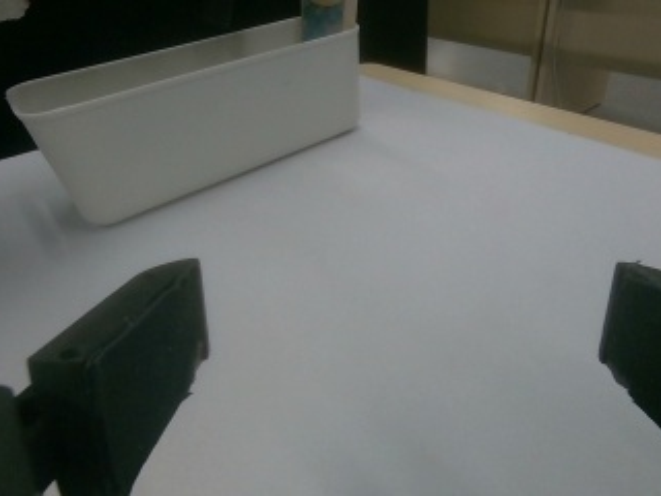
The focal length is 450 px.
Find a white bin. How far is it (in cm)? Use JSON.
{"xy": [155, 122], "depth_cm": 32.9}
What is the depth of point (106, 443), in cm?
6.0
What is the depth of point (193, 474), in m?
0.192
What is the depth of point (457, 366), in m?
0.226
